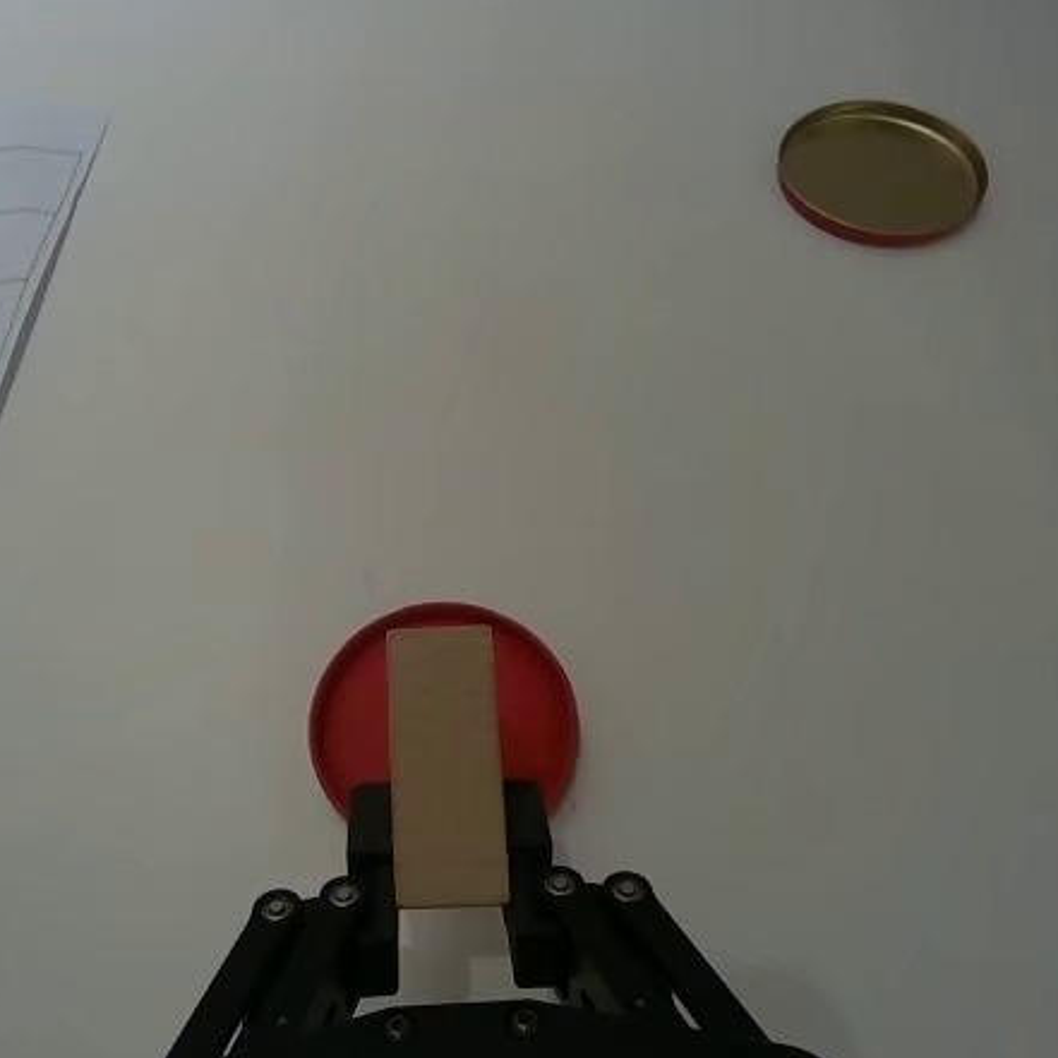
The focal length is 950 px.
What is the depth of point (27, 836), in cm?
22.1
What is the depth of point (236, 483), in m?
0.263
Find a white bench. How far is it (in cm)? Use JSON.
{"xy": [615, 421], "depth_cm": 26.3}
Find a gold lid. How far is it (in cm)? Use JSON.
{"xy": [881, 171], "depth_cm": 29.4}
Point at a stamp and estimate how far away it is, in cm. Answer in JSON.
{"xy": [445, 766], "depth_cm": 15.7}
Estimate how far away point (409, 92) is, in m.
0.324
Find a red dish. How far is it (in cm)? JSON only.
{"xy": [349, 713], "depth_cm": 22.1}
